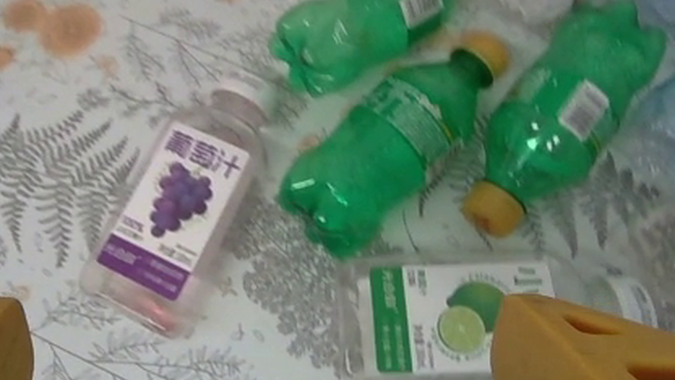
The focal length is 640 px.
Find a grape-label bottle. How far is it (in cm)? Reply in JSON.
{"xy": [174, 224], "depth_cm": 35.7}
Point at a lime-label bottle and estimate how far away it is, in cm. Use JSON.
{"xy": [451, 317], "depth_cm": 32.3}
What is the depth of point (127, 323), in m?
0.38
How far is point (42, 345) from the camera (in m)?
0.38
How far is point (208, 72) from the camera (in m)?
0.44
